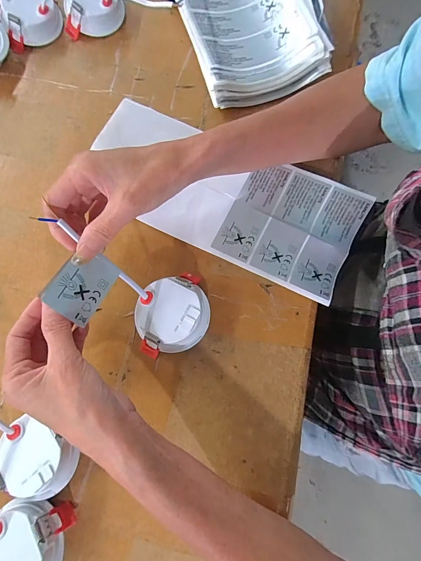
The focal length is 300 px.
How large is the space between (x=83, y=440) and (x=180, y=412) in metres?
0.114

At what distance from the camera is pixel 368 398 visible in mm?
352

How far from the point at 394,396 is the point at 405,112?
0.245 meters

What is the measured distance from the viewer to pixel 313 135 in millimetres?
292

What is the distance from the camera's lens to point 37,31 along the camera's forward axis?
336 millimetres

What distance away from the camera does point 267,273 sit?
308 millimetres

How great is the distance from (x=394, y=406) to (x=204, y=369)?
0.162 m

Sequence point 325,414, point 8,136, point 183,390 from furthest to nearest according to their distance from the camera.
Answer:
point 325,414, point 8,136, point 183,390

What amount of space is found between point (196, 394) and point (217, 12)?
1.421ft

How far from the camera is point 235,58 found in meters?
0.348

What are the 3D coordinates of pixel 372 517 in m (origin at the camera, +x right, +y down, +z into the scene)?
(0.492, 0.748, 1.031)

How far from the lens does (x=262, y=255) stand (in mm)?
316

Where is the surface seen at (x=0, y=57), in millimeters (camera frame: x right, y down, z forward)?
(-250, -264, 321)

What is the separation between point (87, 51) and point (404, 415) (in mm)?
507

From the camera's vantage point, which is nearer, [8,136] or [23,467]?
[23,467]

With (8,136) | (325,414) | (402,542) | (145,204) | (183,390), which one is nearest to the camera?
(145,204)

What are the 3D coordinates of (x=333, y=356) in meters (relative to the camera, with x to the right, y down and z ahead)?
(0.136, 0.088, 0.372)

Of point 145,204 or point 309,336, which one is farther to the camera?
point 309,336

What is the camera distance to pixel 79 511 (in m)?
0.250

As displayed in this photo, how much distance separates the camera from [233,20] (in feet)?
1.189

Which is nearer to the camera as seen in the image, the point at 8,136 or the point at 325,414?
the point at 8,136

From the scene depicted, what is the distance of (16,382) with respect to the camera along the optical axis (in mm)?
187

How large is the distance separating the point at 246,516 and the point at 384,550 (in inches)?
43.90
